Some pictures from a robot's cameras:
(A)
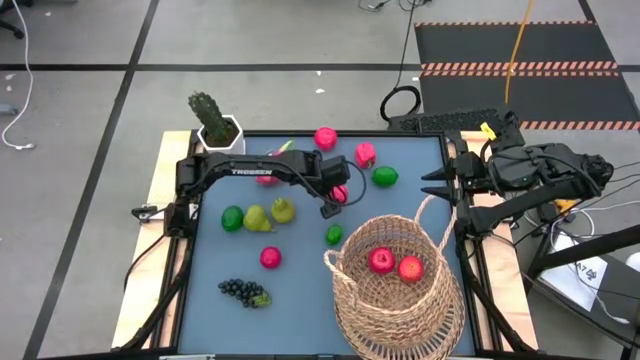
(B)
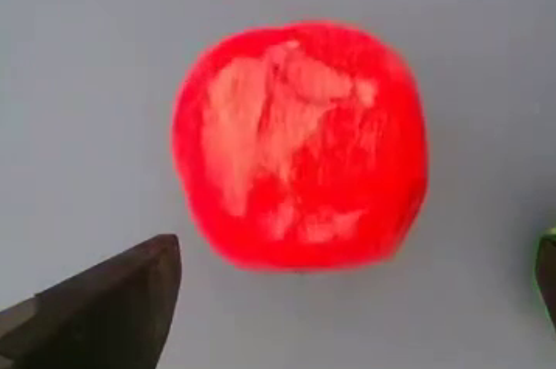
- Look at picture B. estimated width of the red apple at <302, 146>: 6.9 cm
